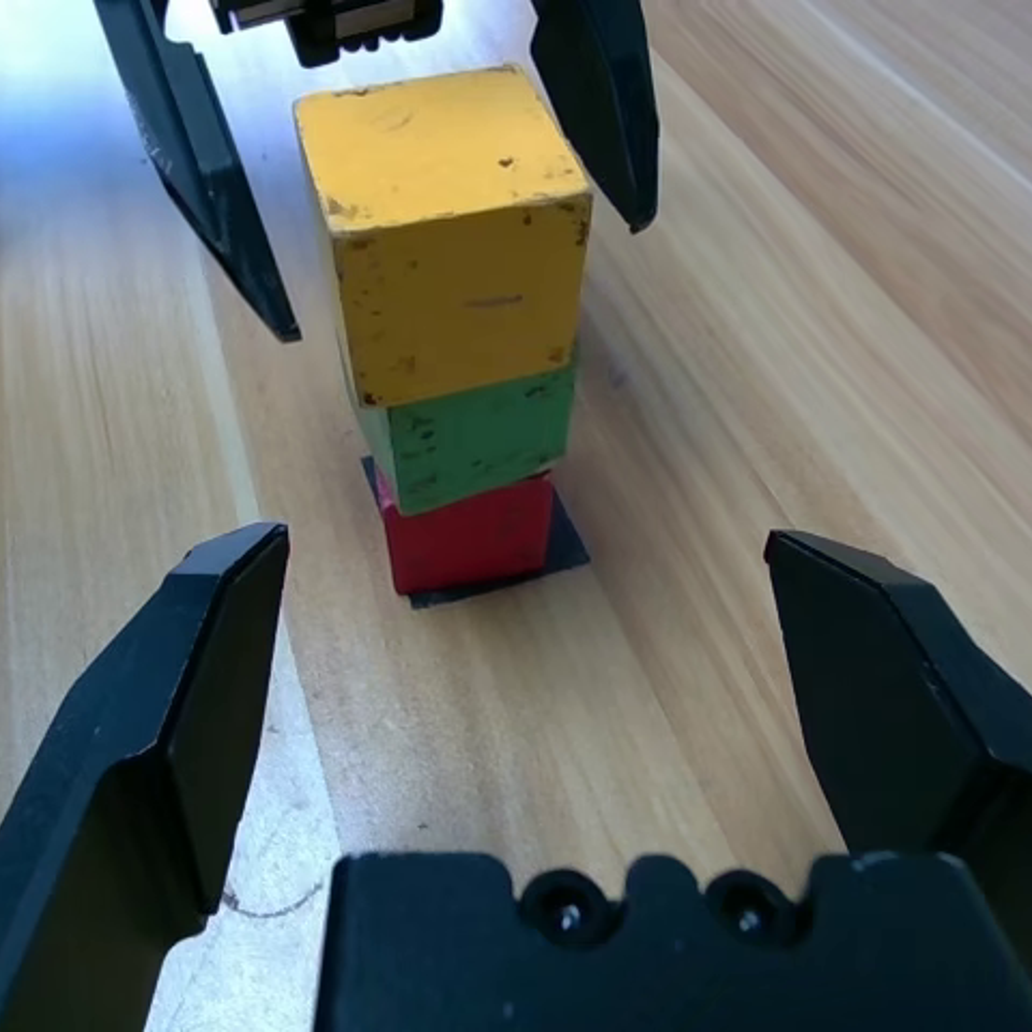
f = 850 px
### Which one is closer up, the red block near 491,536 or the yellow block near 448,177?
yellow block

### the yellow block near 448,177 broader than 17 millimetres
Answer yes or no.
yes

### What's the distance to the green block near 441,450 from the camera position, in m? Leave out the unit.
0.171

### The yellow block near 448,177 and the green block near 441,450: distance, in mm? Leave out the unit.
57

